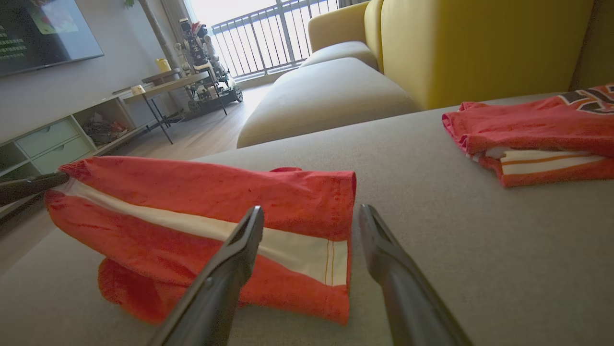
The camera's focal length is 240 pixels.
[request] Depth difference? the spot at (417, 96) vs. the spot at (569, 22). Reply in plain English.
[reply] Something like 25.4 cm.
[request] camera to the spot at (298, 57) distance pls
Reply in plain English.
[reply] Around 381.8 cm.
[request] Which sits in front relative to the camera, the spot at (354, 16) or the spot at (238, 55)? Reply in plain English.
[reply] The spot at (354, 16), it seems.
[request] Which one is more distant from the lens: the spot at (342, 133) or the spot at (389, 145)? Reply in plain English.
[reply] It's the spot at (342, 133).
